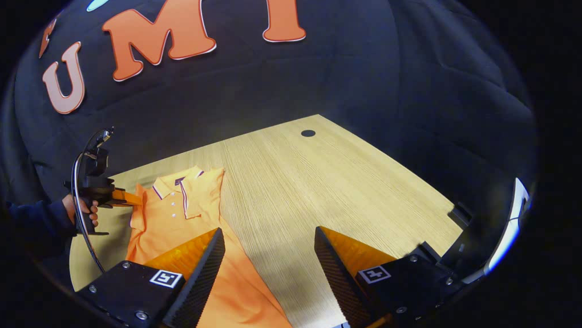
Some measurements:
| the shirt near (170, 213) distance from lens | 363 mm. |
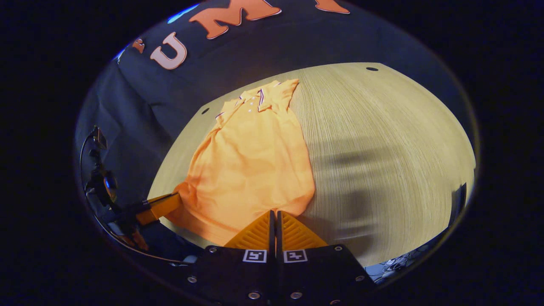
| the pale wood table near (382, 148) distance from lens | 164 mm. |
